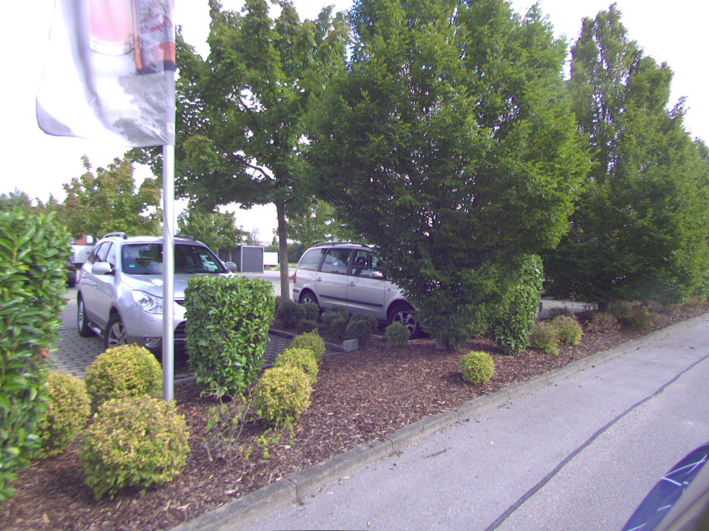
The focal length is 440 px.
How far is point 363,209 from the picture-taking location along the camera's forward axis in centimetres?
618

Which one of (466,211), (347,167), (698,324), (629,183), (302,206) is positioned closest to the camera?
(466,211)

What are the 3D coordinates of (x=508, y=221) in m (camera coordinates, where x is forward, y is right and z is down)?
(4.95, 1.69, -0.47)

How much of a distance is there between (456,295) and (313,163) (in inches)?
102

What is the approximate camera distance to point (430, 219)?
5220 mm

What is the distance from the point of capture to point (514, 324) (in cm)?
627

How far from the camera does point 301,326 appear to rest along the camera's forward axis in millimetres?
8043

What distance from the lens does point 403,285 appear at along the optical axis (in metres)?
6.05

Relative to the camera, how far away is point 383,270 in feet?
20.0

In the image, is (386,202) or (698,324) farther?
(698,324)

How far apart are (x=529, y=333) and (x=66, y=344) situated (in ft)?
23.4

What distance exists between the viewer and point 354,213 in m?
5.59

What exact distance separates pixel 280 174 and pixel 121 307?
224 inches

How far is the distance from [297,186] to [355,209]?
4.66m

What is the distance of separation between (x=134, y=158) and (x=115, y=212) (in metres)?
11.3

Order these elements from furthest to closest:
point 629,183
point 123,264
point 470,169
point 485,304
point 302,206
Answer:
point 629,183
point 302,206
point 123,264
point 485,304
point 470,169

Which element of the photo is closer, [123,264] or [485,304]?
[485,304]

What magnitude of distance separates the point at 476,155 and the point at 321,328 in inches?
185

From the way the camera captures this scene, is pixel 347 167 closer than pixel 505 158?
No

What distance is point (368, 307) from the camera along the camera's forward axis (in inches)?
341

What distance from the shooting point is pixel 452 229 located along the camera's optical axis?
513 centimetres

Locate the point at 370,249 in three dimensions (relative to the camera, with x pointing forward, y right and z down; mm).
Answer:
(5690, 200, -202)

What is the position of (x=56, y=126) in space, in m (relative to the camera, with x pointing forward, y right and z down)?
(3.38, -2.40, -1.08)
